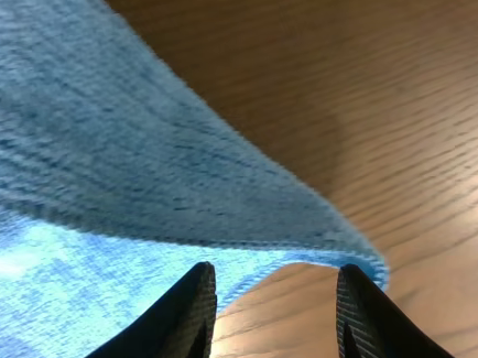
Counting only the direction the gripper points, the cloth at column 56, row 266 is ahead of the jaw tips by 1.1 inches.
Seen from the wrist camera, the cloth at column 56, row 266 is offset from the fingertips by 3.1 inches left.
